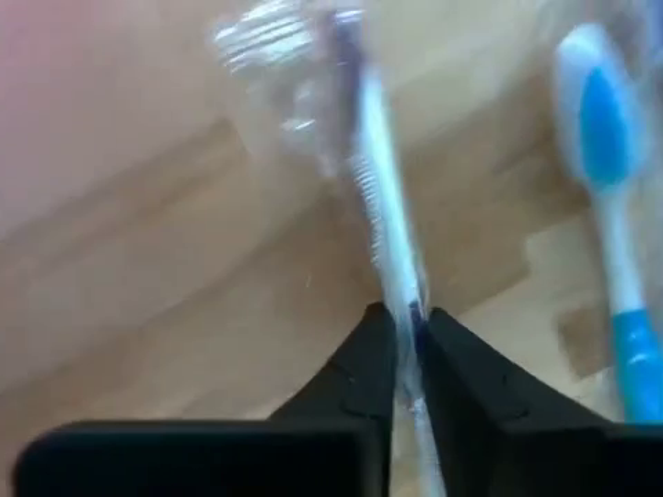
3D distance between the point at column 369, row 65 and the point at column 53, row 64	2.7 inches.
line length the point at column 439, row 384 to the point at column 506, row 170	2.3 inches.
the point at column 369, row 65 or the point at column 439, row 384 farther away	The point at column 369, row 65.
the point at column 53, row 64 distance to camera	4.0 inches.
